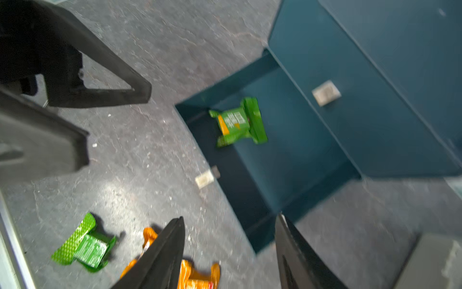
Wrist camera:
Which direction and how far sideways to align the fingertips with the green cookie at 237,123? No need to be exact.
Taken left-right from the claw, the green cookie at 237,123 is located 13mm to the right.
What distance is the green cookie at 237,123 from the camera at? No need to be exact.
From the lens, the green cookie at 237,123 is about 239mm away.
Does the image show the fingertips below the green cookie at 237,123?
Yes.
